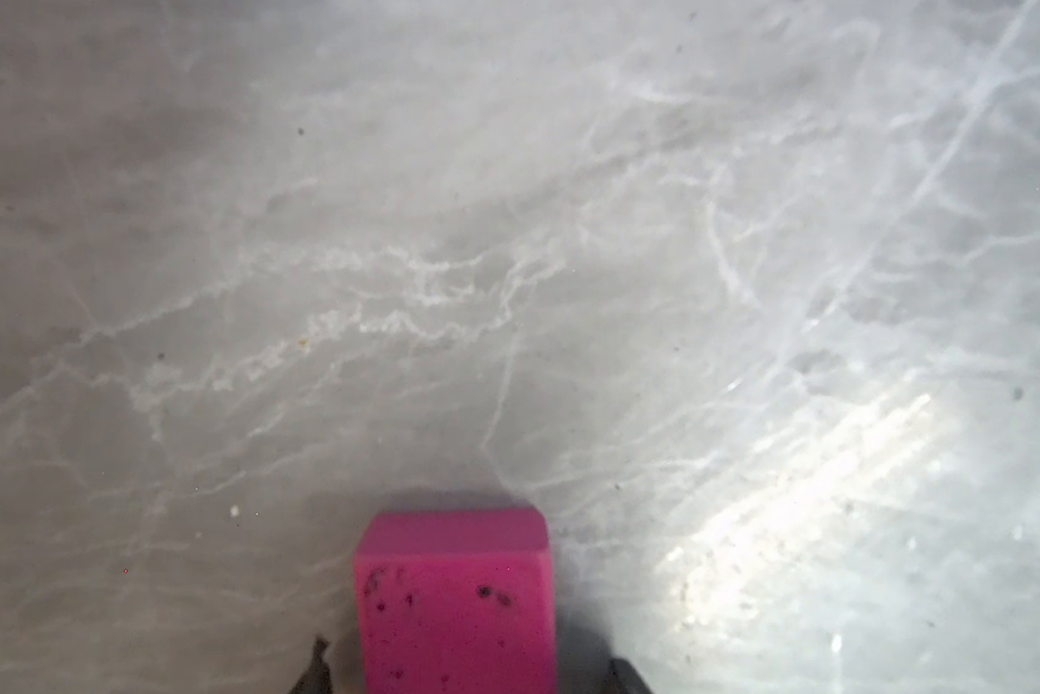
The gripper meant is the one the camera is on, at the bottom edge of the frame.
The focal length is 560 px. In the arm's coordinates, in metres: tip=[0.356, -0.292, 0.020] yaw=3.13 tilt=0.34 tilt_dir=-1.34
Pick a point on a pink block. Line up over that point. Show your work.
Pink block: pixel (453, 578)
Spot straight below the gripper: (473, 693)
Error right in the picture ≈ -0.002 m
Error up in the picture ≈ 0.026 m
Picture right, in the arm's axes = (cos(yaw), sin(yaw)) = (cos(3.13), sin(3.13)) = (-1.000, 0.012)
Picture up, in the arm's axes = (-sin(yaw), cos(yaw)) = (-0.012, -1.000)
Move = error right × picture right + error up × picture up = -0.002 × (-1.000, 0.012) + 0.026 × (-0.012, -1.000) = (0.002, -0.026) m
Target = tip + move = (0.356, -0.292) + (0.002, -0.026) = (0.358, -0.318) m
Distance to move = √(0.002² + (-0.026)²) = 0.026 m
Lined up before the move (within 0.02 m)? 0.026 ≥ 0.02, so no
